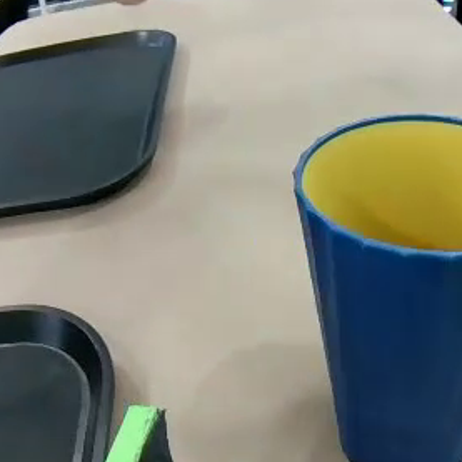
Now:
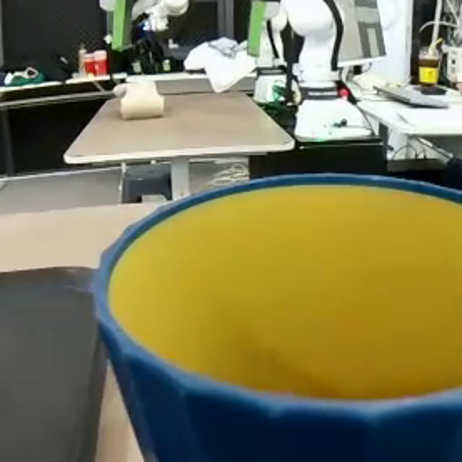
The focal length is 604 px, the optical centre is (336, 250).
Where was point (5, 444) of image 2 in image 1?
[100, 125]
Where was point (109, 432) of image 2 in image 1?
[169, 114]
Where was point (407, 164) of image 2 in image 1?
out of view
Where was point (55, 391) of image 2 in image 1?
[133, 97]
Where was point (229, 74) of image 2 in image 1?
out of view
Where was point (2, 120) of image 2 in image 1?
out of view
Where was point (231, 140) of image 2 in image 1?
out of view
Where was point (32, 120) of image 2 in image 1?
out of view
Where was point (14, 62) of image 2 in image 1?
out of view
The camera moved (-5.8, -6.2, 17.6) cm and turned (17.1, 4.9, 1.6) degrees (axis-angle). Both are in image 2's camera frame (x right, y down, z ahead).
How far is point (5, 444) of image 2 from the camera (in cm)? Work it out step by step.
Same point in image 1: (100, 125)
Lens distortion: too large to triangulate
Depth by eye ≈ 27.5 cm
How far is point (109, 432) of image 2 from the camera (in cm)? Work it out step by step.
Same point in image 1: (169, 114)
Lens distortion: too large to triangulate
Depth by eye ≈ 29.7 cm
